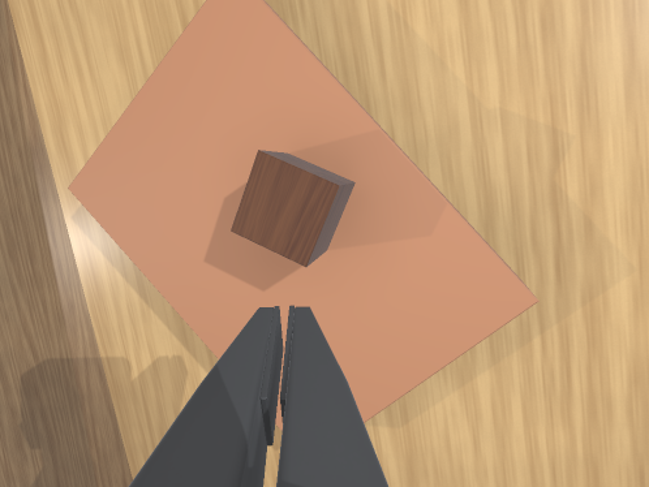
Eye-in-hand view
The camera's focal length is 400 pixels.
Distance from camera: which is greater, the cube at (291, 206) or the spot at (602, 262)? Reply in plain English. The spot at (602, 262).
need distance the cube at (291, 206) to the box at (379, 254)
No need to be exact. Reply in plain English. 53 millimetres or so.
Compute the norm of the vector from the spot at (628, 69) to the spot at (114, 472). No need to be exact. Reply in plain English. Approximately 410 millimetres.
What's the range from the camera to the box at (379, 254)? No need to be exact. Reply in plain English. Looks like 184 millimetres.
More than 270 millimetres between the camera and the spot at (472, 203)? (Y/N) N
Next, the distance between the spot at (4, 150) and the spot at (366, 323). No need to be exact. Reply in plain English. It comes to 274 millimetres.
